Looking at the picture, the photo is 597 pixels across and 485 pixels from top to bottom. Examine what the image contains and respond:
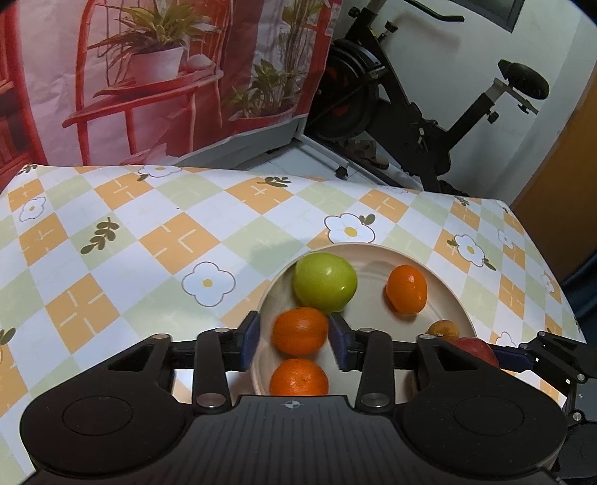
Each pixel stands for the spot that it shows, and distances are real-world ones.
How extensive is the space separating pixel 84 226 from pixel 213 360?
24.2 cm

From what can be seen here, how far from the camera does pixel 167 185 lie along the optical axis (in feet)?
0.933

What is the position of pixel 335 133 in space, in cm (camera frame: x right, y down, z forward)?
(19.8, -55.5, 122.1)

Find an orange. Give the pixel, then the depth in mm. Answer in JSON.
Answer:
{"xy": [299, 331], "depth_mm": 174}

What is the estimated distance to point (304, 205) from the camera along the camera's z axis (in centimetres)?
30.7

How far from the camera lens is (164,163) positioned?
0.727 metres

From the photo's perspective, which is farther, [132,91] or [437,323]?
[132,91]

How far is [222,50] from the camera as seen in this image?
0.605 metres

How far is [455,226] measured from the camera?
35.1cm

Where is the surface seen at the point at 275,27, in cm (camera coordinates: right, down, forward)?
(-5.4, -70.0, 66.4)

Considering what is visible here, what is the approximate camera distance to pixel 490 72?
80.2 centimetres

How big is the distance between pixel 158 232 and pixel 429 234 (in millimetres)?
311

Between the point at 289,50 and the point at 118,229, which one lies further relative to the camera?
the point at 289,50

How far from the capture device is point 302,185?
0.332m

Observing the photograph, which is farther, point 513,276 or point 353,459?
point 513,276

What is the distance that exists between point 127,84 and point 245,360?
0.665 m

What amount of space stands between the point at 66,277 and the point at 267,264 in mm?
188

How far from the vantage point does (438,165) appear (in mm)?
1016
